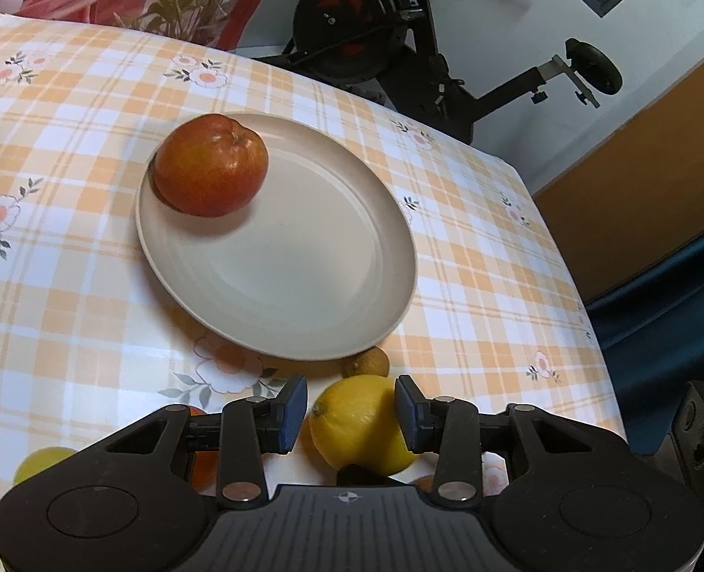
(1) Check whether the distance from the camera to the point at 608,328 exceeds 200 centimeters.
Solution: nope
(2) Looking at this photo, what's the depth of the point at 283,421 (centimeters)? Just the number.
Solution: 10.1
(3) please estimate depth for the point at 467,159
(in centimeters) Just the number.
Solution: 49.0
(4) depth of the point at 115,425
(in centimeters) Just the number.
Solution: 14.0
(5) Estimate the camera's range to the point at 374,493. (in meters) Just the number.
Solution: 0.058
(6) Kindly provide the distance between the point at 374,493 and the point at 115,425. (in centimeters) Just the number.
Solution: 14.6
